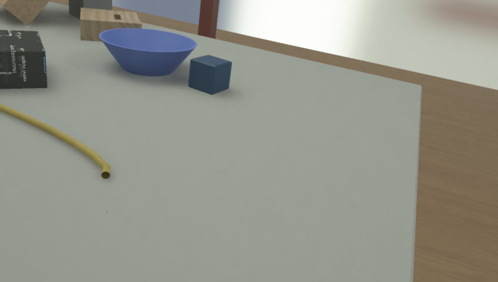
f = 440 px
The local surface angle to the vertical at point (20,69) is 0 deg.
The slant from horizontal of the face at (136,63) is 54 deg.
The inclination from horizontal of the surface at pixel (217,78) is 90 deg.
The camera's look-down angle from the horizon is 25 deg.
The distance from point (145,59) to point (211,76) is 73 millimetres.
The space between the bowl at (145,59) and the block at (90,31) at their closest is 63 millimetres.
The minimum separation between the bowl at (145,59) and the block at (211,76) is 17 millimetres.
